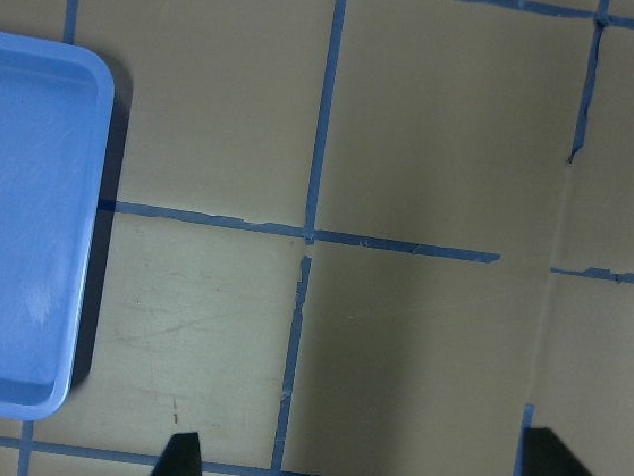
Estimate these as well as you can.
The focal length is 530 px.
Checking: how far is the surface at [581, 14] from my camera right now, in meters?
0.498 m or so.

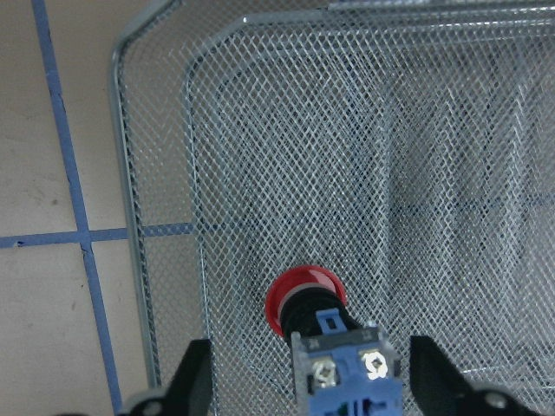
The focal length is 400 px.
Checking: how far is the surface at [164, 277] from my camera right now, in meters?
0.359 m or so.

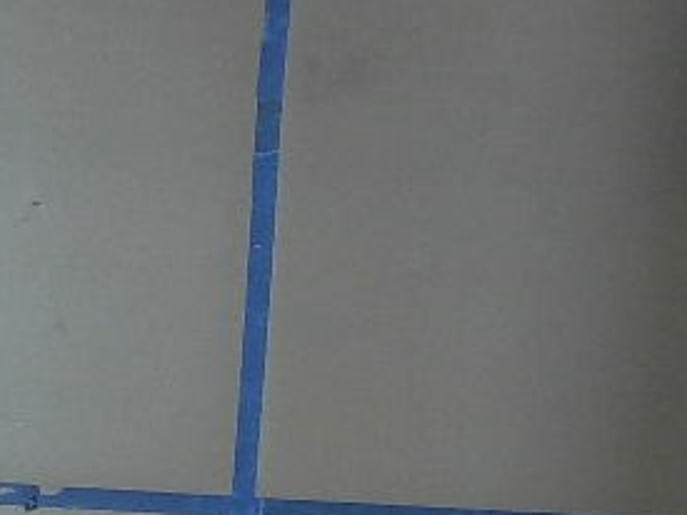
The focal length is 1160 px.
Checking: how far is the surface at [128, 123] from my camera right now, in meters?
0.463 m or so.

